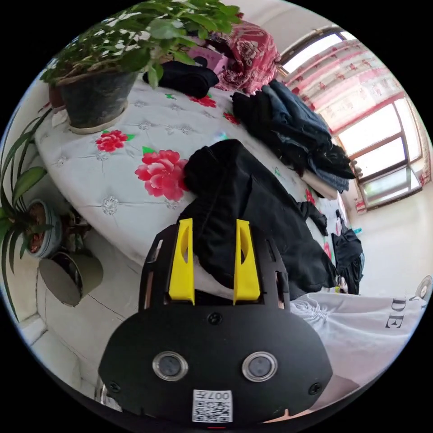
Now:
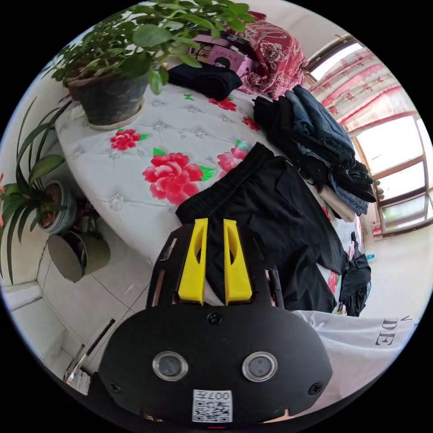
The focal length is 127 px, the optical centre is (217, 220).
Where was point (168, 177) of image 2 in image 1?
[162, 173]
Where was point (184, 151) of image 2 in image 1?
[173, 147]
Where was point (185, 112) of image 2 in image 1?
[168, 110]
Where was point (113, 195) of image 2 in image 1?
[106, 198]
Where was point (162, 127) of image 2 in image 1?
[148, 126]
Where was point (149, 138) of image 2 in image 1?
[136, 137]
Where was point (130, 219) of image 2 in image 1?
[128, 221]
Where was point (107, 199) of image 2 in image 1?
[99, 203]
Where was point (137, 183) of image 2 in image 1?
[130, 183]
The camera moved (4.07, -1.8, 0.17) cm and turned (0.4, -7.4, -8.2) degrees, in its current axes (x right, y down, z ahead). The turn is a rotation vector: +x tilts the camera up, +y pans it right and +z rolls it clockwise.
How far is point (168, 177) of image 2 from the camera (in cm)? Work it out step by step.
Same point in image 1: (162, 173)
Lens distortion: too large to triangulate
Depth ≈ 28.6 cm
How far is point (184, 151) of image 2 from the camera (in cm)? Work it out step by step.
Same point in image 1: (173, 147)
Lens distortion: too large to triangulate
Depth ≈ 31.7 cm
